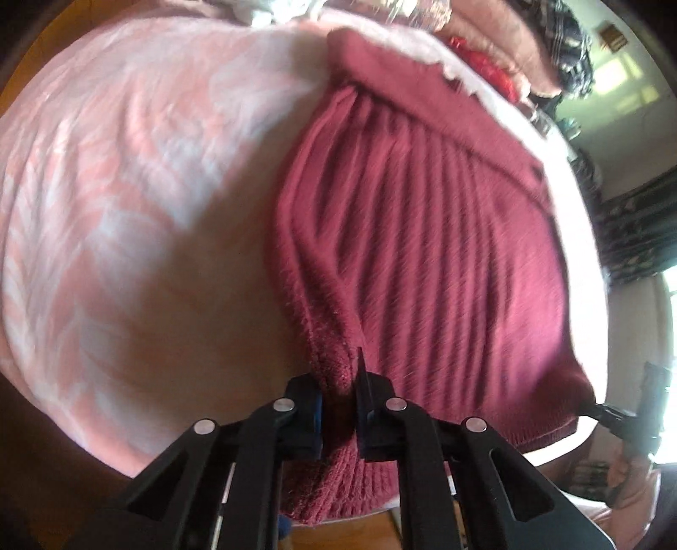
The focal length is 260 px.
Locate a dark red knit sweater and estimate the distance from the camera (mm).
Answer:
[431,237], 221 mm

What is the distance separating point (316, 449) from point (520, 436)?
288 millimetres

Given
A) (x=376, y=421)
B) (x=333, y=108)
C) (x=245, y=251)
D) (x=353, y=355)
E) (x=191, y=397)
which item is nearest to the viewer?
(x=376, y=421)

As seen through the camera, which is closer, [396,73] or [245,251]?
[245,251]

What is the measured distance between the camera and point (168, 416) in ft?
0.418

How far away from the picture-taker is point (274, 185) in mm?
187

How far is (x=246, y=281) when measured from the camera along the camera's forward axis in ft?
0.546

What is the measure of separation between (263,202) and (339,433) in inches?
6.38

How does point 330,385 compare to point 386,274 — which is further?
point 386,274

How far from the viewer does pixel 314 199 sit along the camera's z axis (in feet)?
0.596

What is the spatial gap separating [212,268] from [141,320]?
61 millimetres

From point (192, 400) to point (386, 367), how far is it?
0.134 m

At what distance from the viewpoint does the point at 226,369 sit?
150 millimetres

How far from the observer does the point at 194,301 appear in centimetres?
15.1

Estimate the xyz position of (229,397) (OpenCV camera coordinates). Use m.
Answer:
(-0.069, 0.070, 0.147)

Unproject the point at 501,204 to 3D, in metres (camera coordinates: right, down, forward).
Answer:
(0.226, -0.117, 0.295)

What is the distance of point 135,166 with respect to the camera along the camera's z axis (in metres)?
0.145

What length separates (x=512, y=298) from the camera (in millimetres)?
251
